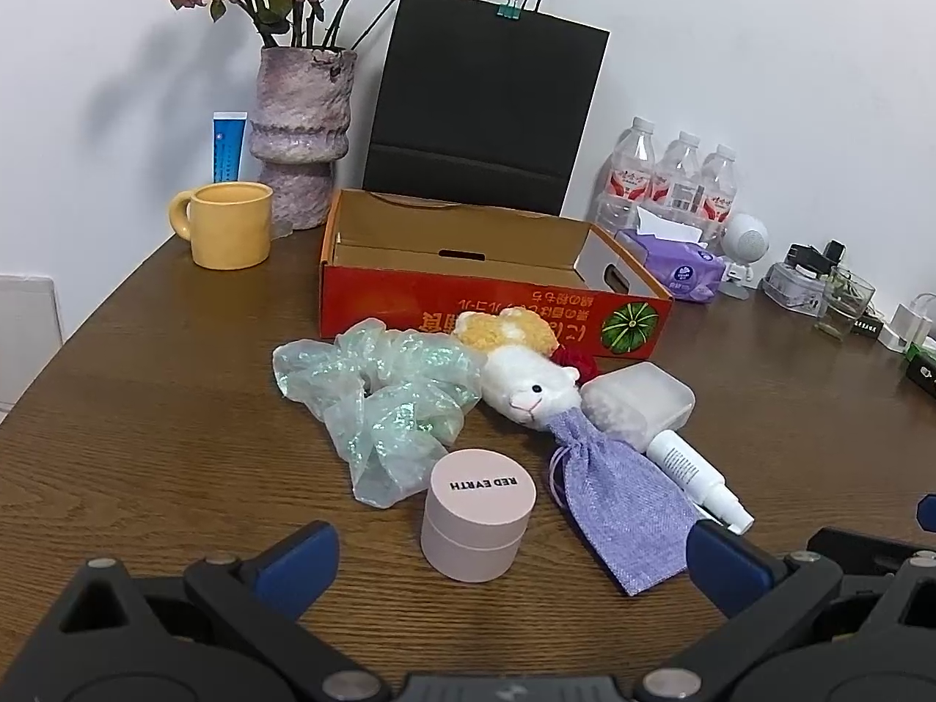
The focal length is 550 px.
Rotate the picture 90 degrees clockwise. Does the yellow mug end up below or above the purple drawstring pouch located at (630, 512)? -> above
To swap the places of the purple drawstring pouch and the yellow mug, which way in the image must the yellow mug move, right or left? -> right
Would a line sliding down from the top of the photo reach the yellow mug before the white alpaca plush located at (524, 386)? -> yes
